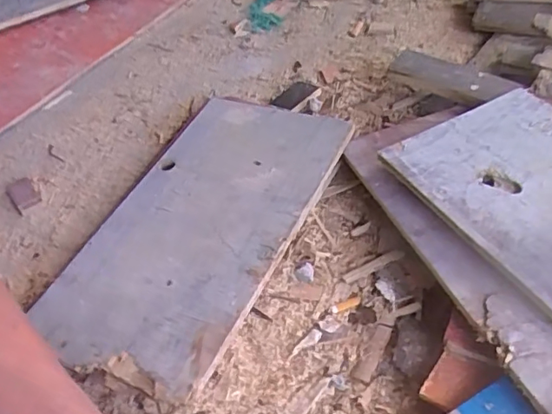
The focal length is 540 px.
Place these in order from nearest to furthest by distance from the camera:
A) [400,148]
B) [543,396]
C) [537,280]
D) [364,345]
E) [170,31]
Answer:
[543,396] → [537,280] → [364,345] → [400,148] → [170,31]

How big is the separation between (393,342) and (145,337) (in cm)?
26.2

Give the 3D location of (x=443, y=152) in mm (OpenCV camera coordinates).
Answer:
(208, -68, 667)

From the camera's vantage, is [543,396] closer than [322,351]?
Yes

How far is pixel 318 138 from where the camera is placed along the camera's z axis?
2.417 ft

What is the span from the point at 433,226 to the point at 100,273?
1.279 ft

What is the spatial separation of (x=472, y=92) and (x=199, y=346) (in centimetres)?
53.0

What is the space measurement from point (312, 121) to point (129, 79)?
372 mm

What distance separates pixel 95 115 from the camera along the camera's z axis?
89.6 centimetres

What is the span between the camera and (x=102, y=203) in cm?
76.4

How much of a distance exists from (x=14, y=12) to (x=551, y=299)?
40.52 inches

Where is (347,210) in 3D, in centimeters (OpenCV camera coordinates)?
(9.5, 0.5, 71.7)

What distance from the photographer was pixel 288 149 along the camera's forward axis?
738 mm

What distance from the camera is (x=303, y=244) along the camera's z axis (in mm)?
672

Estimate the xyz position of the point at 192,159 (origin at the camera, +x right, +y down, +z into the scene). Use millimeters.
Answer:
(-116, -66, 747)

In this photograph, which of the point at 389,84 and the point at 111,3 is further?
the point at 111,3

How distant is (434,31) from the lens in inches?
38.90

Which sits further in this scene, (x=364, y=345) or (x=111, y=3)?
(x=111, y=3)

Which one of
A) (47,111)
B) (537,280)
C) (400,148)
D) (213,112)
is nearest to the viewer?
(537,280)

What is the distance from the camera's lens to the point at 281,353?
1.930ft

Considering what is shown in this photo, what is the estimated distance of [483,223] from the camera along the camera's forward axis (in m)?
0.582

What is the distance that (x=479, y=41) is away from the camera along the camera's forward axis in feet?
3.094

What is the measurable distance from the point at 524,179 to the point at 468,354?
0.732ft
